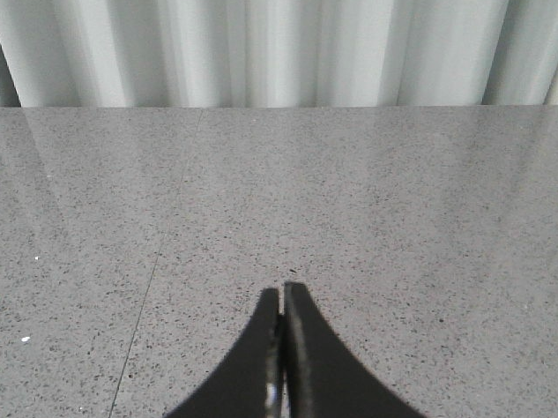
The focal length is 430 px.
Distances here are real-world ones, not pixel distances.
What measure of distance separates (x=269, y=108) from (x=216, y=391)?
64.1 cm

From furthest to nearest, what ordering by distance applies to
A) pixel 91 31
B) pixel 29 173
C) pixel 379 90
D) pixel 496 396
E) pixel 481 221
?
pixel 379 90 > pixel 91 31 > pixel 29 173 > pixel 481 221 > pixel 496 396

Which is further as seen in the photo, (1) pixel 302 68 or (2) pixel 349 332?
(1) pixel 302 68

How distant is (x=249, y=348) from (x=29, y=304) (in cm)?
33.7

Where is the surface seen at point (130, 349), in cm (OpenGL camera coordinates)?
(-10.9, -10.3, -32.2)

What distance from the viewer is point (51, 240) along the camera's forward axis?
41.7 cm

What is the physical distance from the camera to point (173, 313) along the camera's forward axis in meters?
0.35

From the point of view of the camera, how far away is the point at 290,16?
0.60 m

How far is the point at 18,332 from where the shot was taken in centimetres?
33.2

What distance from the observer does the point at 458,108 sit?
672 mm

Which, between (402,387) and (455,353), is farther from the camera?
(455,353)

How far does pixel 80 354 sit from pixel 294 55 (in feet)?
1.60

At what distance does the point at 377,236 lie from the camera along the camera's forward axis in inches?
16.73

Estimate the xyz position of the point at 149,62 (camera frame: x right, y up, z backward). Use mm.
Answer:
(-195, 221, -651)

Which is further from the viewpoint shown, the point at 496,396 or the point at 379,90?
the point at 379,90

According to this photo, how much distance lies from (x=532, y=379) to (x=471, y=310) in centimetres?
6.3

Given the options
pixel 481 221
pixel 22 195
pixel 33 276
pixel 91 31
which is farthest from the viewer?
pixel 91 31

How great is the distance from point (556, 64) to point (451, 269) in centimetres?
47.6

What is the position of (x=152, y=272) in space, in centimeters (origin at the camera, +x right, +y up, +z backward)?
(-11.0, -5.6, -38.2)

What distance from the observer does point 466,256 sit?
0.41 meters

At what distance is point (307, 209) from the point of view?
1.506 feet

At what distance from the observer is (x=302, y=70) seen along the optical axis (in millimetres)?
655

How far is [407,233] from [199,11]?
0.41 meters
